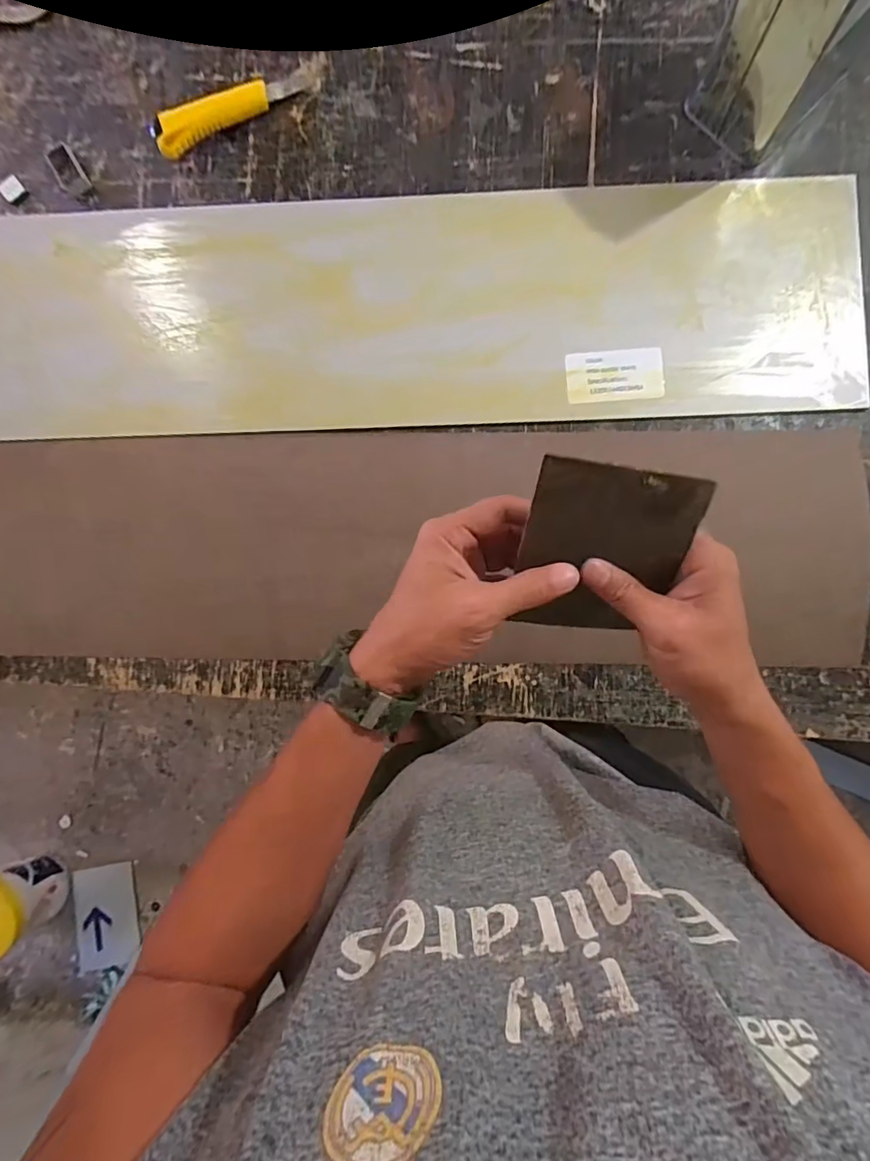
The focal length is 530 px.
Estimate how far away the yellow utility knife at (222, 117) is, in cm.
57.9
